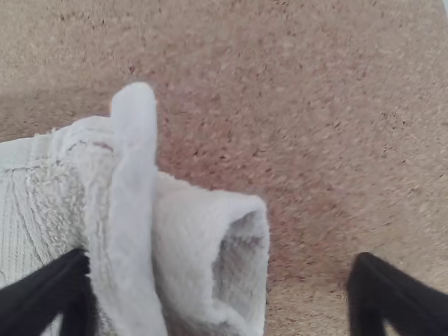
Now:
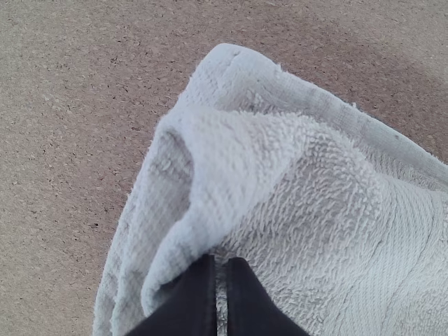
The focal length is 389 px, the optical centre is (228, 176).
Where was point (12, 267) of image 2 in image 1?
out of view
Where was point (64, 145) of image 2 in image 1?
out of view
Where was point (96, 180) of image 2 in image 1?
out of view
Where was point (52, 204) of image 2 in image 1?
out of view
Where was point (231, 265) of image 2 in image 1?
on the gripper
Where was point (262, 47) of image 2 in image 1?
out of view
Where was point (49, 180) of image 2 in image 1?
out of view
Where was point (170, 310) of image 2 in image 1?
on the gripper
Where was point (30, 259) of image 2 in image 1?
out of view
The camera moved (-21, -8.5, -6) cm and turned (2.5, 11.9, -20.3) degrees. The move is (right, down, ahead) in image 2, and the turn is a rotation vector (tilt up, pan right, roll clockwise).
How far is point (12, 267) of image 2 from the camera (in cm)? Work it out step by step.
Match in image 1: out of view, so can't triangulate
Depth: about 12.9 cm
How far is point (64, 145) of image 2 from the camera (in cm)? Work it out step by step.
Match in image 1: out of view, so can't triangulate
Depth: about 13.2 cm
